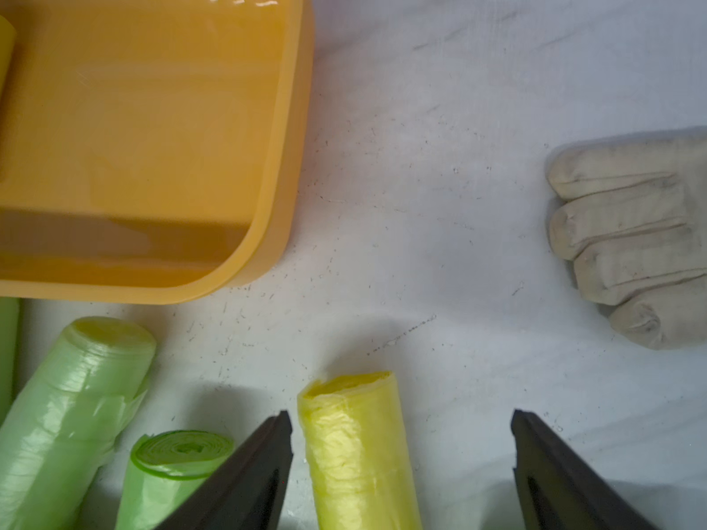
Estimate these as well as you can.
the loose yellow roll @ (360, 453) forward separation from the fingertips along the approach axis: 3.4 centimetres.
the soiled pale glove @ (693, 230) forward separation from the fingertips along the approach axis: 13.6 centimetres.
in-hand camera vertical offset from the gripper's centerline to the soiled pale glove @ (693, 230): 1.1 centimetres up.
lateral correction for the loose yellow roll @ (360, 453): 2.0 centimetres left.
Image vertical correction to aim the gripper at the loose yellow roll @ (360, 453): Down.
the soiled pale glove @ (693, 230) lateral offset from the jaws: 20.6 centimetres right.
